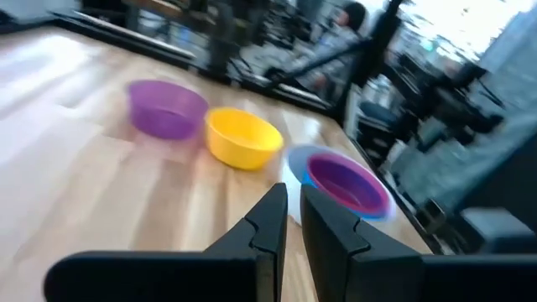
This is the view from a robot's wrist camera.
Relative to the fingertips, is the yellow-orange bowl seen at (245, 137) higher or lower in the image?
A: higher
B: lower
A
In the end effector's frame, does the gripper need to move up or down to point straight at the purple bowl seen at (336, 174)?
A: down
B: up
A
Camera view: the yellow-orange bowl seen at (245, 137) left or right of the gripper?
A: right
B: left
B
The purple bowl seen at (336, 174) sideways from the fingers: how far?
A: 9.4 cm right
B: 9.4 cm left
A
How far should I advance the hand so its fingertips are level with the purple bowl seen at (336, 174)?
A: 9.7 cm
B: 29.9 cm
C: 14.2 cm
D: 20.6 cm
B
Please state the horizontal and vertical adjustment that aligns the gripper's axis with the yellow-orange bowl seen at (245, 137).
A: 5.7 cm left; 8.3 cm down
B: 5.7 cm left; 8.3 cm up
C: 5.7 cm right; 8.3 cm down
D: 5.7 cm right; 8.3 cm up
A
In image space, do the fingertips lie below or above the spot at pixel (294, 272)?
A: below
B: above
B
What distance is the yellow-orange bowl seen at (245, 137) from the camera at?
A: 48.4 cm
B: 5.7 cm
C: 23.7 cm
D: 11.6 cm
A
